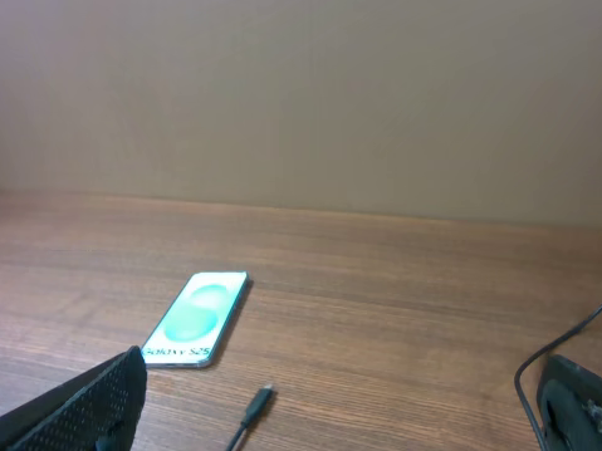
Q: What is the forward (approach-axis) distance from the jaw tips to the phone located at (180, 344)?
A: 21.7 cm.
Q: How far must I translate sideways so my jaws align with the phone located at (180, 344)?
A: Left by 14.9 cm.
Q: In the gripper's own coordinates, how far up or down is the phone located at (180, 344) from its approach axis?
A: Down by 18.2 cm.
